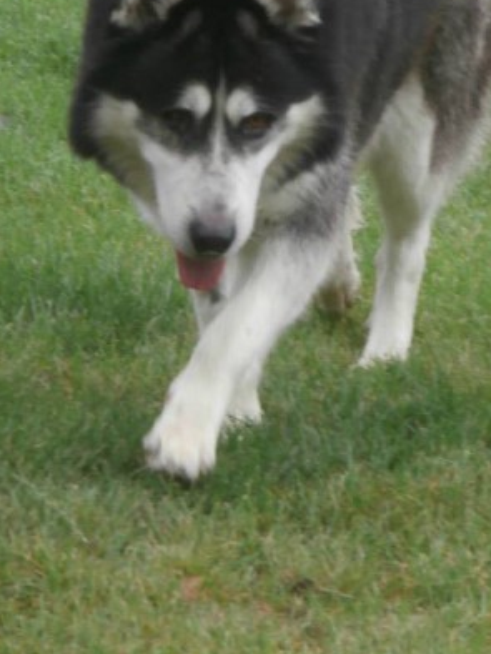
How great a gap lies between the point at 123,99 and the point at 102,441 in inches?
29.2

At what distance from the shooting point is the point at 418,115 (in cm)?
549

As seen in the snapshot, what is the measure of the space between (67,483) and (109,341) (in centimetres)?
100

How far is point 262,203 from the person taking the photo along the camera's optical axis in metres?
4.62

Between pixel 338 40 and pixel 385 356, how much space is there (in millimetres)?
1120

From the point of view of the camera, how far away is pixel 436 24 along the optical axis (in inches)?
213

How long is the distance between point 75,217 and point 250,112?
1.86 metres

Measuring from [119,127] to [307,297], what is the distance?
574 mm

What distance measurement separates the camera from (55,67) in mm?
7371

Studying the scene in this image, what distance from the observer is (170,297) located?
553 cm

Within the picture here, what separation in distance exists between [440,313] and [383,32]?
120 centimetres

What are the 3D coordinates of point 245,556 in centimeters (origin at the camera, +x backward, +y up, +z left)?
(-405, -45, 0)

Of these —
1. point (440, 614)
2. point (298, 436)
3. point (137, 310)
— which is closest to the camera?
point (440, 614)

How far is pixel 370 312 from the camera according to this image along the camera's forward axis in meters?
5.83

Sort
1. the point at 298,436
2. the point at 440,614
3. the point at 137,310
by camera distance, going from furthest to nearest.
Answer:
the point at 137,310
the point at 298,436
the point at 440,614

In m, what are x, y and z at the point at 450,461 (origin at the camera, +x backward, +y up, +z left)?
(-4.52, -0.29, -0.45)

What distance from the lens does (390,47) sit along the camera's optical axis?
490cm

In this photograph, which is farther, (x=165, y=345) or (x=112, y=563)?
(x=165, y=345)

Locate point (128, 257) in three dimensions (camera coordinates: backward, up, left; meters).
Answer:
(-5.81, 0.20, 0.33)

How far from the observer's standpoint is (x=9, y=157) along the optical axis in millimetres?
6426

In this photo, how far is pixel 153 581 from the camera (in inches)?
154

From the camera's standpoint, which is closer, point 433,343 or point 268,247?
point 268,247

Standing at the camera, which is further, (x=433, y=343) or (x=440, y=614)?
(x=433, y=343)
